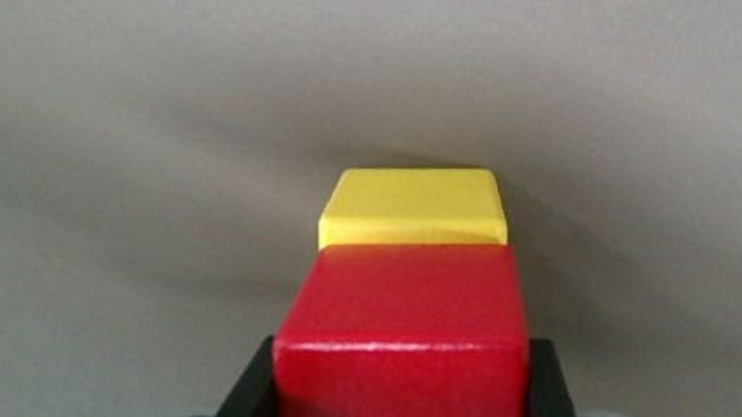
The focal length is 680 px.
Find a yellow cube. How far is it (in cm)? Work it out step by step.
Pixel: (412, 208)
Opposite edges: (324, 210), (502, 204)
Apparent span = √((502 − 324)² + (210 − 204)²) = 178 px
True span ≈ 4.9 cm
Depth = focal length × true span ÷ apparent span = 680 × 4.9 ÷ 178 = 18.7 cm
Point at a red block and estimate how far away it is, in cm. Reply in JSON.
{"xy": [396, 363], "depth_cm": 13.5}
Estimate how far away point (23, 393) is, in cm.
24.0
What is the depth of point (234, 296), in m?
0.232
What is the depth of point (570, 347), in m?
0.236
